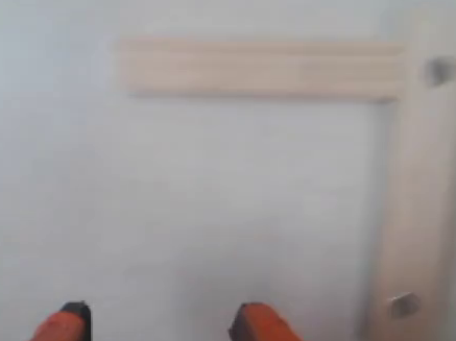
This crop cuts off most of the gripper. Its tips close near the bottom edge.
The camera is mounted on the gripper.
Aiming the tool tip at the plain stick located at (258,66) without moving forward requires 2.8 cm to the right and 5.7 cm up.
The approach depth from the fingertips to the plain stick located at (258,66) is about 5.5 cm.
